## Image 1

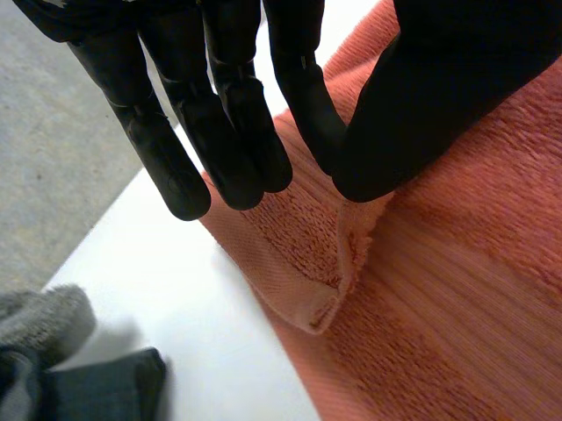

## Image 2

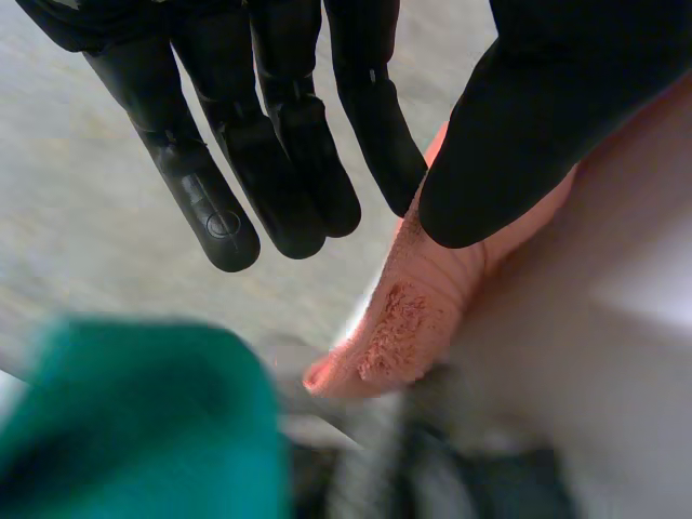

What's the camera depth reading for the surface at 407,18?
In camera coordinates, the surface at 407,18 has a depth of 56.4 cm.

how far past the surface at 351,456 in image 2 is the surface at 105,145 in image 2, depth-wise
The surface at 105,145 in image 2 is farther from the camera than the surface at 351,456 in image 2 by 35.7 cm.

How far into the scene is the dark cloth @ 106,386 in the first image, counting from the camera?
The dark cloth @ 106,386 in the first image appears at a camera distance of 14.1 cm.

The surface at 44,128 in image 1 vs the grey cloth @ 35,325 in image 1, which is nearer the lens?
Looking at the surface at 44,128 in image 1 and the grey cloth @ 35,325 in image 1, what sits nearer the lens is the grey cloth @ 35,325 in image 1.

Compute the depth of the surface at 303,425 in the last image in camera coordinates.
The z-distance from the camera to the surface at 303,425 in the last image is 19.0 cm.

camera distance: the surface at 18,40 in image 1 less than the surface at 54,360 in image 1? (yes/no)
No

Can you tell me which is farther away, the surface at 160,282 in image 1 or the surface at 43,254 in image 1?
Between the surface at 160,282 in image 1 and the surface at 43,254 in image 1, the one lying at greater depth is the surface at 43,254 in image 1.

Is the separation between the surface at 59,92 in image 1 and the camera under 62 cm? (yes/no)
Yes

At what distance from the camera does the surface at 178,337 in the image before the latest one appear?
The surface at 178,337 in the image before the latest one sits 20.0 cm from the camera.

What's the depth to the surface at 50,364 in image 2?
As far as I can tell, the surface at 50,364 in image 2 is 10.8 cm from the camera.

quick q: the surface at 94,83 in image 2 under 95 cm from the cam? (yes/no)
Yes

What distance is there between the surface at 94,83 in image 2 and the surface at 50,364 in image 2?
From the surface at 94,83 in image 2 to the surface at 50,364 in image 2 it is 52.5 cm.

